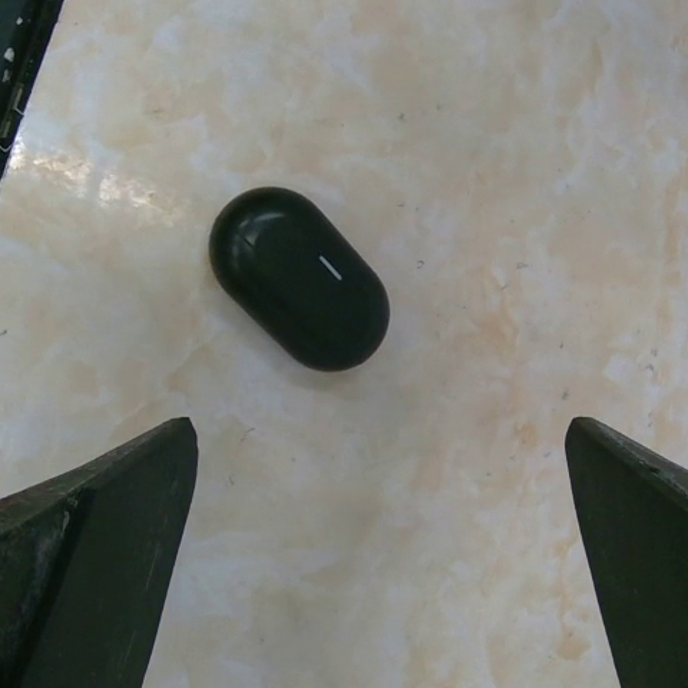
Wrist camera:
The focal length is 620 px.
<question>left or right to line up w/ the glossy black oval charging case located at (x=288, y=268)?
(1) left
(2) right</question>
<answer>(1)</answer>
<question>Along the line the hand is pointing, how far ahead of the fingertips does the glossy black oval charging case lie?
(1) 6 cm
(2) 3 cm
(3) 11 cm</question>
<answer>(1)</answer>
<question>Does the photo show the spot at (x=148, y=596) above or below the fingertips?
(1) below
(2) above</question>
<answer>(1)</answer>
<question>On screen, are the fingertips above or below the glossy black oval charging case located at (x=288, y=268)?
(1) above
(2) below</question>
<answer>(2)</answer>
